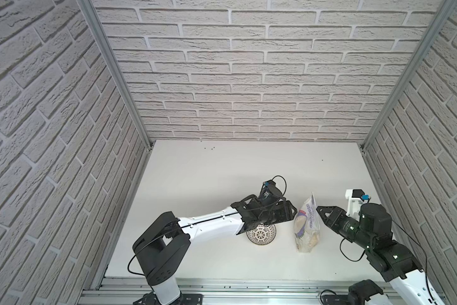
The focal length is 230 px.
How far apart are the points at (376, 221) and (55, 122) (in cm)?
89.3
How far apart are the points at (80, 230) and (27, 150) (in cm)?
31.6
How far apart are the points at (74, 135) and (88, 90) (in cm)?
17.9
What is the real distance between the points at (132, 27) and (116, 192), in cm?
64.7
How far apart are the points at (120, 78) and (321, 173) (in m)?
1.01
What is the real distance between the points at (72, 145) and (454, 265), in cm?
127.3
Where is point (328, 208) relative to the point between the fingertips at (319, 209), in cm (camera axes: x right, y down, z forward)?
1.2, -1.4, -4.8
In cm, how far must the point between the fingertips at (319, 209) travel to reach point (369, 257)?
22.0
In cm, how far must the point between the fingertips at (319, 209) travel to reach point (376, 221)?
22.3
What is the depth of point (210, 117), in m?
1.13
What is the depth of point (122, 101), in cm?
101.8
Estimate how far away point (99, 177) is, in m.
0.85
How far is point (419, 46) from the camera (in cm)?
85.8
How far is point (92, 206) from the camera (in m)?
0.82
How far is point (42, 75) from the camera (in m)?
0.60
